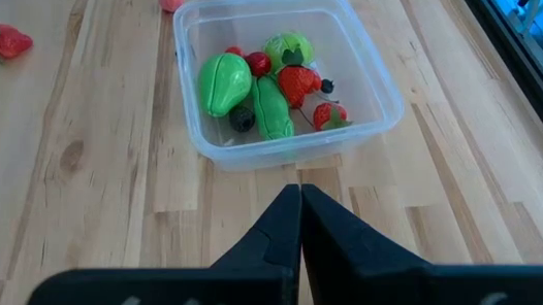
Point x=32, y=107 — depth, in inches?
12.4
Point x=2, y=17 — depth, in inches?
14.5
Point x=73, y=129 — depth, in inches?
12.1
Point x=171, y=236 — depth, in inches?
10.6
